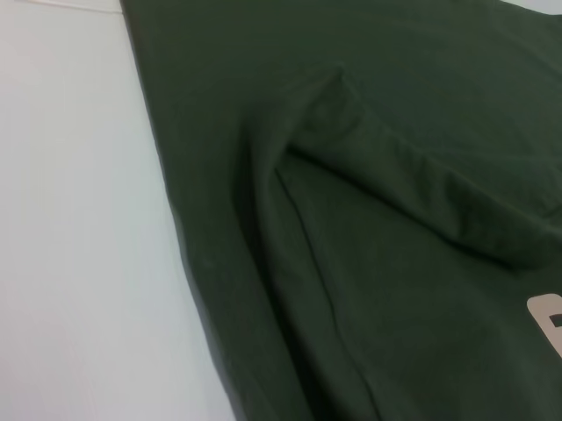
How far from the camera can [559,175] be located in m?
0.399

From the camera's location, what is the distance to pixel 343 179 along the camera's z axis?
0.299m

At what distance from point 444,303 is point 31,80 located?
0.231 metres

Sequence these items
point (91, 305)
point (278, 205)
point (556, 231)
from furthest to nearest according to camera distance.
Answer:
1. point (556, 231)
2. point (278, 205)
3. point (91, 305)

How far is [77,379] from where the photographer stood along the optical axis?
0.187 m

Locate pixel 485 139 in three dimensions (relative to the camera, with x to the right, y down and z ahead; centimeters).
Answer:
(15.1, -5.4, 38.8)

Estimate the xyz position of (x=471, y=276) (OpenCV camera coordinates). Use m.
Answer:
(0.108, 0.035, 0.297)

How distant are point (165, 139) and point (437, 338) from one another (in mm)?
165

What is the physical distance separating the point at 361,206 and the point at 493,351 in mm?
98

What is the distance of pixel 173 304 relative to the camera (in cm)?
21.8

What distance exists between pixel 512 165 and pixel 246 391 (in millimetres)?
270

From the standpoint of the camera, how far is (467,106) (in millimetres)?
406

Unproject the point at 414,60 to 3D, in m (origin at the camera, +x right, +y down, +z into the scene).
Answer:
(0.107, -0.118, 0.414)

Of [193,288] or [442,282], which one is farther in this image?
[442,282]

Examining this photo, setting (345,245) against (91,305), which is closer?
(91,305)

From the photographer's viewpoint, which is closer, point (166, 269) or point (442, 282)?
point (166, 269)

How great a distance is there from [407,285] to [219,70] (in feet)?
0.527

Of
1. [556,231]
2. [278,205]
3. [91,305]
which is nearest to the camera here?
[91,305]

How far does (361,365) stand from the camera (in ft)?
0.760

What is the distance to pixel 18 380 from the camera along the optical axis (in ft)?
0.591

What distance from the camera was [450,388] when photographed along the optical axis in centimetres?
24.6

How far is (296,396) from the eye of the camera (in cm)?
21.3

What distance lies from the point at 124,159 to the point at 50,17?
97 millimetres
